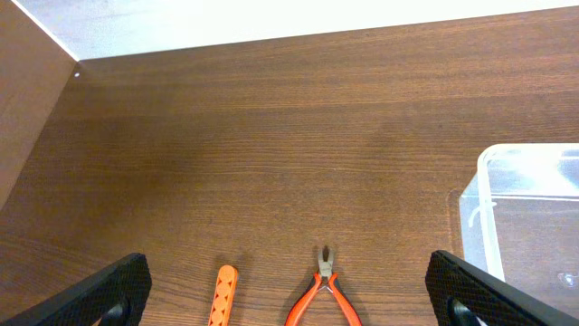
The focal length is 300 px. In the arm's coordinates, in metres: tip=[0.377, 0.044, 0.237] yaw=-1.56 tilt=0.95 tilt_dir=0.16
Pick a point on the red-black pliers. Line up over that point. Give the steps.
Red-black pliers: at (324, 273)
Going straight down, the gripper lands at: (337, 300)
Error right in the picture ≈ -0.012 m
Error up in the picture ≈ 0.028 m
Picture right, in the arm's axes = (cos(yaw), sin(yaw)) = (cos(-1.56), sin(-1.56)) = (0.011, -1.000)
Picture up, in the arm's axes = (-sin(yaw), cos(yaw)) = (1.000, 0.011)
Move = error right × picture right + error up × picture up = -0.012 × (0.011, -1.000) + 0.028 × (1.000, 0.011) = (0.028, 0.012) m
Goal = tip + move = (0.377, 0.044) + (0.028, 0.012) = (0.405, 0.056) m
Distance to move = √(0.028² + 0.012²) = 0.030 m
Already lined up (within 0.02 m)? 0.030 ≥ 0.02, so no
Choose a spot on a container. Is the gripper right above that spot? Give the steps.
Container: at (519, 198)
Going straight down, the gripper lands at: (337, 300)
Error right in the picture ≈ 0.203 m
Error up in the picture ≈ 0.100 m
Picture right, in the arm's axes = (cos(yaw), sin(yaw)) = (cos(-1.56), sin(-1.56)) = (0.011, -1.000)
Picture up, in the arm's axes = (-sin(yaw), cos(yaw)) = (1.000, 0.011)
Move = error right × picture right + error up × picture up = 0.203 × (0.011, -1.000) + 0.100 × (1.000, 0.011) = (0.102, -0.202) m
Goal = tip + move = (0.377, 0.044) + (0.102, -0.202) = (0.479, -0.158) m
Distance to move = √(0.102² + (-0.202)²) = 0.226 m
Lined up (within 0.02 m)? 0.226 ≥ 0.02, so no
